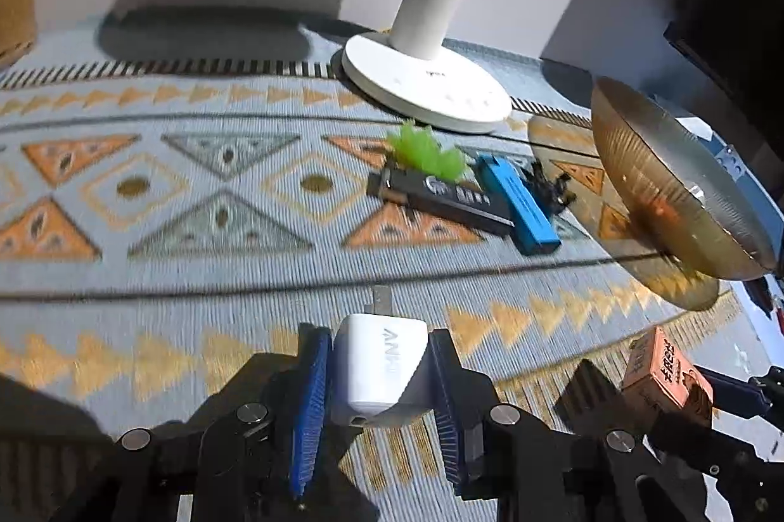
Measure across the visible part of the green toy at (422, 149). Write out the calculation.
Real size ≈ 5.2 cm
Edge pixels: (387, 138), (468, 165)
Apparent size = sqrt((468 - 387)^2 + (165 - 138)^2) = 85 px
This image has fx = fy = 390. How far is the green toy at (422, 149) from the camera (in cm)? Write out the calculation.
Depth = focal length * real size / apparent size = 390 * 5.2 / 85 = 23.9 cm
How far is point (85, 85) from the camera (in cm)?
20.8
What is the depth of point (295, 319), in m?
0.15
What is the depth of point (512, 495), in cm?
5.4
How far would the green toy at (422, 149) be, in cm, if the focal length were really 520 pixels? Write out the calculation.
Depth = focal length * real size / apparent size = 520 * 5.2 / 85 = 31.8 cm
